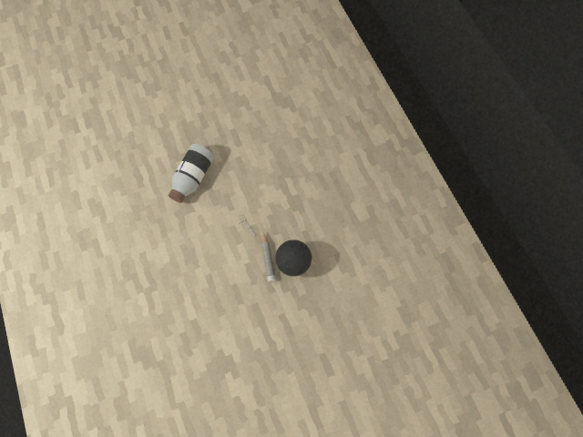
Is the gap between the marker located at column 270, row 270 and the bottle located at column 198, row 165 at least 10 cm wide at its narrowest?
Yep.

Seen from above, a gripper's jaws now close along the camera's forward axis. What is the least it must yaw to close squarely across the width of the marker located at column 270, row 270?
79 degrees.

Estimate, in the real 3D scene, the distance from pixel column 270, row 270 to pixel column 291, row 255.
7 cm.

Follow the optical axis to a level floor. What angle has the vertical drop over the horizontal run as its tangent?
71 degrees.

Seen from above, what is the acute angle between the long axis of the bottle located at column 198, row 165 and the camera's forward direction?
24 degrees.

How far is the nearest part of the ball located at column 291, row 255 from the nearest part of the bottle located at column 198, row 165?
20 cm.

